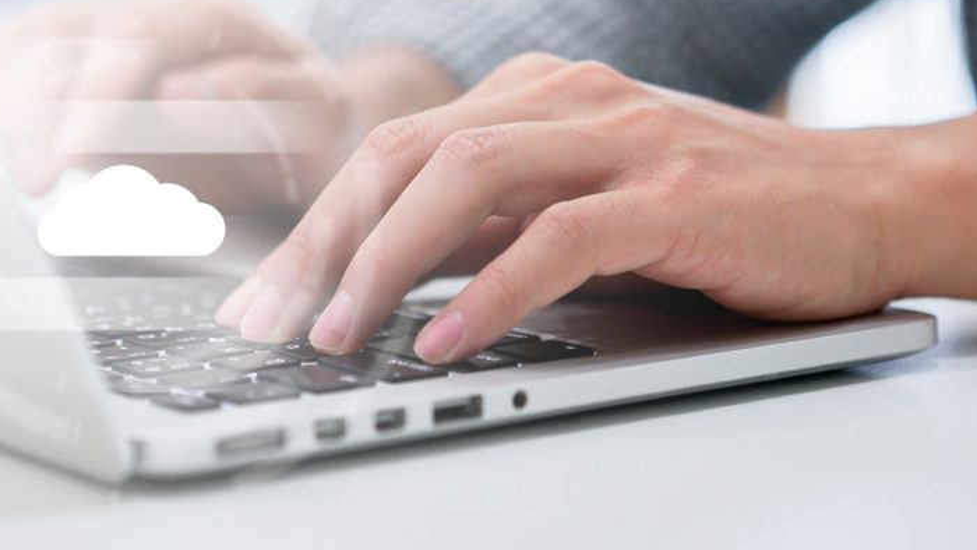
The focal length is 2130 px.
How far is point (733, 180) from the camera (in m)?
0.656
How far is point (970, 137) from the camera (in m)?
0.733
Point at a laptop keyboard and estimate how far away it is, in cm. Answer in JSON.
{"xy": [256, 373], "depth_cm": 56.0}
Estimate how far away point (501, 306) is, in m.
0.592
